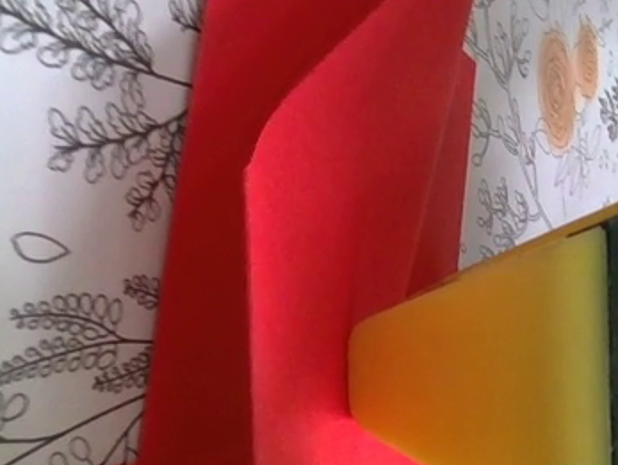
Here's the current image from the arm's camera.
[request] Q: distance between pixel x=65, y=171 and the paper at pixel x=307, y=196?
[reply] 3 cm
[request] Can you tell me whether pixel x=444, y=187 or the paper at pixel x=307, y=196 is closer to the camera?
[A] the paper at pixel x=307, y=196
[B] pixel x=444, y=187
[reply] A
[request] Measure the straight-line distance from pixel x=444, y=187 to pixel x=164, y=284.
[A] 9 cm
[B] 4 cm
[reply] A
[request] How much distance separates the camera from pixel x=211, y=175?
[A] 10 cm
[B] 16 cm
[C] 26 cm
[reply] A
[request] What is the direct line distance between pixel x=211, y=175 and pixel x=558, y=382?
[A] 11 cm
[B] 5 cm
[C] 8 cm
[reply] B
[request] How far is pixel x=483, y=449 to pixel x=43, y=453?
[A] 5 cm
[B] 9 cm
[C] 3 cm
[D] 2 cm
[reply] A
